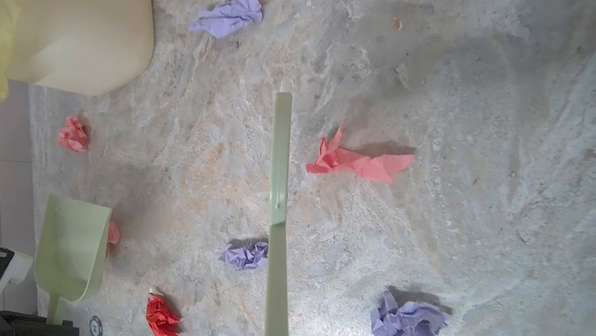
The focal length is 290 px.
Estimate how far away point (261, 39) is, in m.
0.332
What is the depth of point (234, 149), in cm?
35.9
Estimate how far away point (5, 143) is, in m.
0.687
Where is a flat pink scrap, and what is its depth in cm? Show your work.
Pixel: (357, 162)
Edge pixels: (320, 145), (393, 177)
Apparent size = sqrt((393 - 320)^2 + (177 - 145)^2) = 80 px
Actual size: about 6.9 cm
Distance from the camera = focal length * actual size / apparent size = 290 * 6.9 / 80 = 25.0 cm
